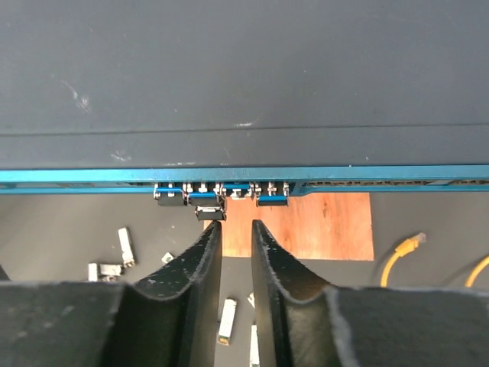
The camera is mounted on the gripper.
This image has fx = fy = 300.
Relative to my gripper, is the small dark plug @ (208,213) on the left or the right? left
